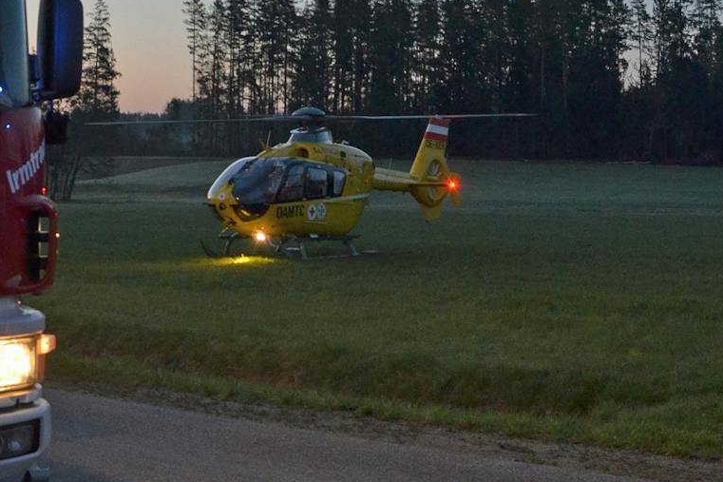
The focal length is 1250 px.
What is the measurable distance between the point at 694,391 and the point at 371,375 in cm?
318

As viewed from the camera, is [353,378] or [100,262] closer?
[353,378]

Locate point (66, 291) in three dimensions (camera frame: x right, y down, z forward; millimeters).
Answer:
(-4802, 823, 20235)

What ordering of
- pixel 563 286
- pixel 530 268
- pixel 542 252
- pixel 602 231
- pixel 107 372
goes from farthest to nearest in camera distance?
pixel 602 231 > pixel 542 252 > pixel 530 268 > pixel 563 286 > pixel 107 372

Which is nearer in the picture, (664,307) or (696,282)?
(664,307)

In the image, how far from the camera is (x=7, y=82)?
4887mm

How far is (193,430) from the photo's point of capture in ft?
29.5

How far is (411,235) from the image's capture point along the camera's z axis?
37093 mm

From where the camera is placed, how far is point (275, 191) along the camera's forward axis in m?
28.3

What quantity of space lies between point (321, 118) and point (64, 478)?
74.8ft

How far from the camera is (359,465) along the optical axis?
26.1ft

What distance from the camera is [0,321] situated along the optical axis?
188 inches

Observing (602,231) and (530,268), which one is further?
(602,231)

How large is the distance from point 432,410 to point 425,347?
3529 mm

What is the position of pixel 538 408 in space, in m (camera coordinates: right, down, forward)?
(1.59, 1.50, 11.48)

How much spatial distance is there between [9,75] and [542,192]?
68186 millimetres

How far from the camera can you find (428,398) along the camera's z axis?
12.1 meters

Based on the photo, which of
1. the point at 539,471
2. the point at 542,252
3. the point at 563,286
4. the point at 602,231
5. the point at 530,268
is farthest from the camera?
the point at 602,231

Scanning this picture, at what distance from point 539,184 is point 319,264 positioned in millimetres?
50717

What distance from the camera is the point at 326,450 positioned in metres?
8.45

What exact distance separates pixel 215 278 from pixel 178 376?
1127 centimetres

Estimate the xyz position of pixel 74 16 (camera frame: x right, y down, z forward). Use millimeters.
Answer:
(-1248, -975, 5338)

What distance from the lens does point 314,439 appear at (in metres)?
8.88
